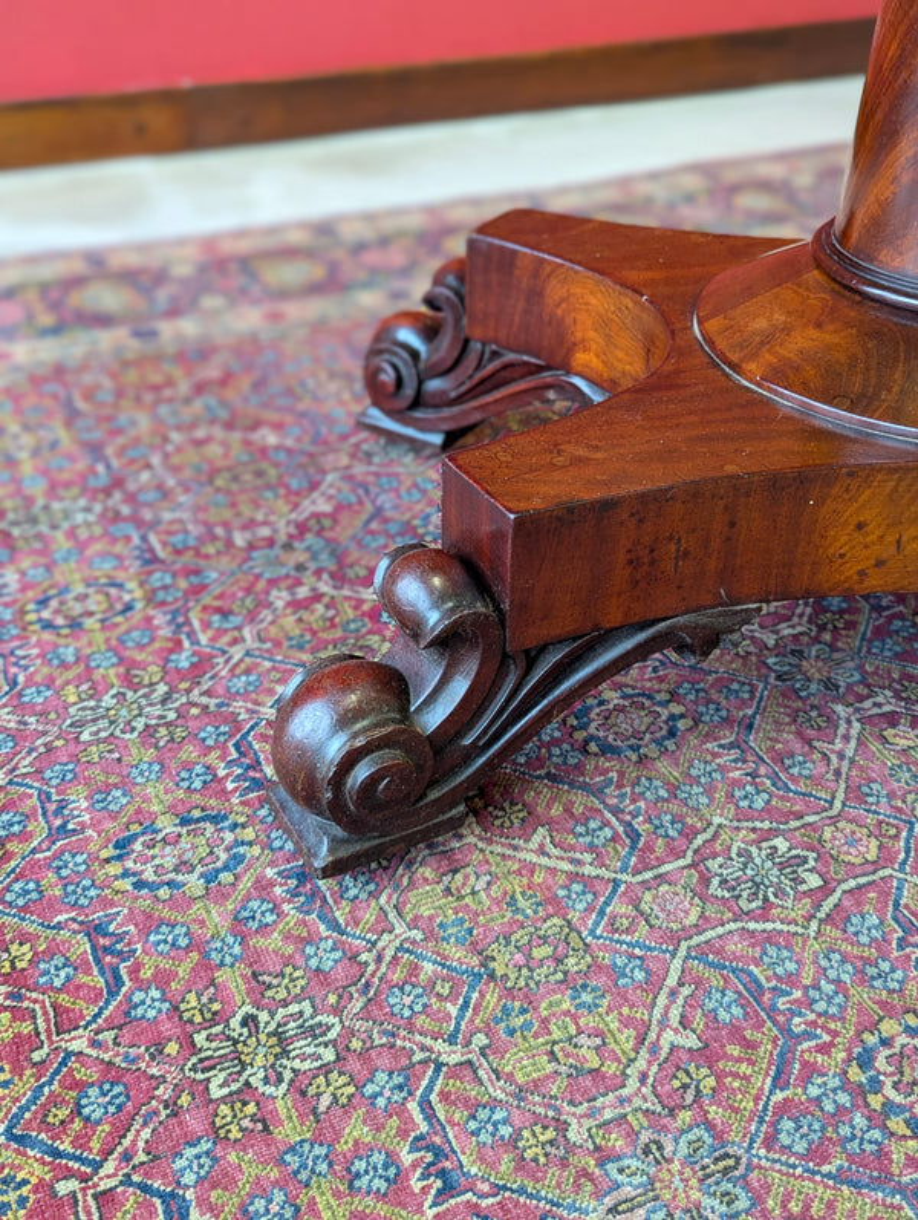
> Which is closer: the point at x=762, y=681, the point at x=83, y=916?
The nearer one is the point at x=83, y=916.
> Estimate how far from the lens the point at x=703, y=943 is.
It's 862 mm away.
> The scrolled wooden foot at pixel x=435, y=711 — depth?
It's roughly 889 mm from the lens.
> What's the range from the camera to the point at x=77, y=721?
Somewhere near 995 mm.
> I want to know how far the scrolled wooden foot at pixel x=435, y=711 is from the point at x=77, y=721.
Straight line: 205 mm.
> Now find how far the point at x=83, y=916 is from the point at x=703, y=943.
Approximately 264 mm.
